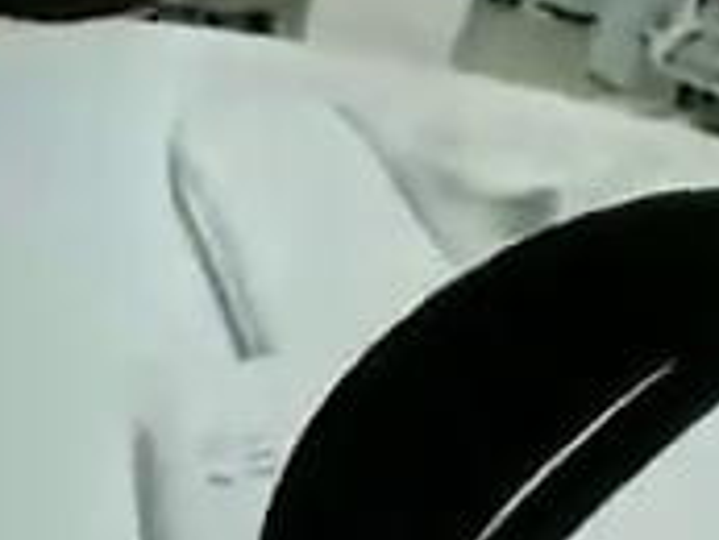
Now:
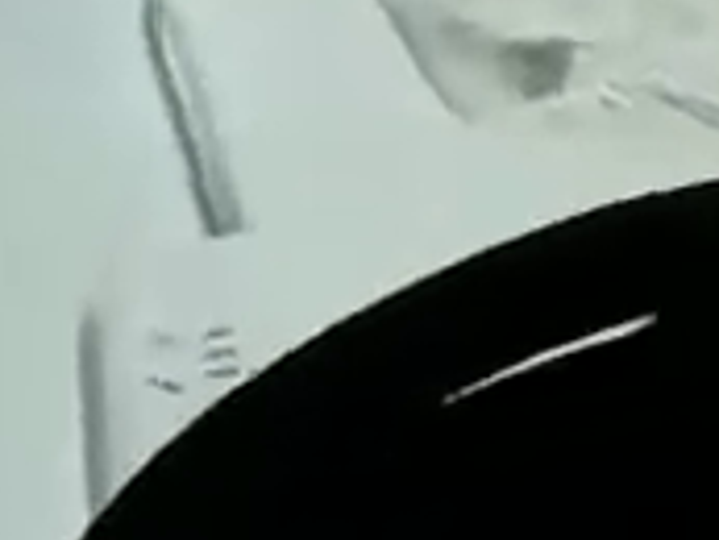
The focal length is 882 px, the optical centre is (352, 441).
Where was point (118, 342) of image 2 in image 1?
[173, 447]
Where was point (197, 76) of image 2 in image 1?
[221, 227]
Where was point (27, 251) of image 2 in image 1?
[80, 373]
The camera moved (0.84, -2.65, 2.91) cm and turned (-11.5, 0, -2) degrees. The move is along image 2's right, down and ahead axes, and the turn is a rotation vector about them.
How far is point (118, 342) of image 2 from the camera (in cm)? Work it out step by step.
Match in image 1: (173, 447)
Lens distortion: small
Without the rotation = (173, 447) rotated by (11.5, 0, 2) degrees = (172, 261)
Parallax in y = 261 - 342 = -81 px
Pixels from centre = 261 - 441 = -180 px
Depth = (focal length · move down - pixels from centre · move ahead) / parallax = (882 · (-2.65) - (-180) · 2.91) / (-81) = (-2337.3 - (-523.8)) / (-81) = -1813.5 / (-81) = 22.4 cm
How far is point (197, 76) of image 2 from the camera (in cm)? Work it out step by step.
Match in image 1: (221, 227)
Lens distortion: too large to triangulate
Depth by eye ≈ 32.6 cm
